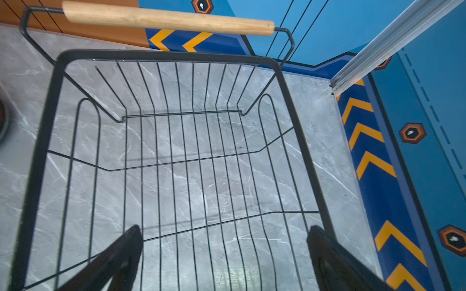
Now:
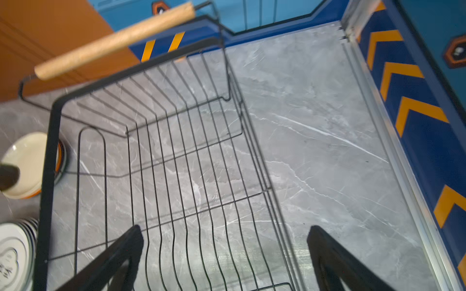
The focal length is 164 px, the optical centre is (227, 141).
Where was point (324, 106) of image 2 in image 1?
[319, 143]
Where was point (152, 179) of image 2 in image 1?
[151, 180]
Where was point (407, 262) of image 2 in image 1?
hidden
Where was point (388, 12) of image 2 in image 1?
[366, 88]
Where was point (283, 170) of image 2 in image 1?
[287, 193]
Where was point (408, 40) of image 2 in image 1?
[377, 113]
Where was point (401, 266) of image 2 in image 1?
hidden
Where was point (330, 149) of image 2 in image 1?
[322, 180]
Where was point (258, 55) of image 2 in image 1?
[272, 83]
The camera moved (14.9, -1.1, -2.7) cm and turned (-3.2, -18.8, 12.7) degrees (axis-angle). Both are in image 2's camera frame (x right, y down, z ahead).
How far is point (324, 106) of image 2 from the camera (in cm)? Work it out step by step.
Same point in image 1: (319, 143)
Lens distortion: small
Without the rotation = (319, 143) rotated by (3.2, 18.8, -12.7) degrees = (406, 99)
Parallax in x = 406 - 324 = 82 px
Pixels from centre = 406 - 227 = 179 px
Depth = (focal length * move right - pixels from centre * move ahead) / parallax = (164 * 14.9 - 179 * (-2.7)) / 82 = (2443.6 - (-483.3)) / 82 = 2926.9 / 82 = 35.7 cm
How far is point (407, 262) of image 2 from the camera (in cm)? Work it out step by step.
Same point in image 1: hidden, so can't triangulate
Depth ~ 25.9 cm
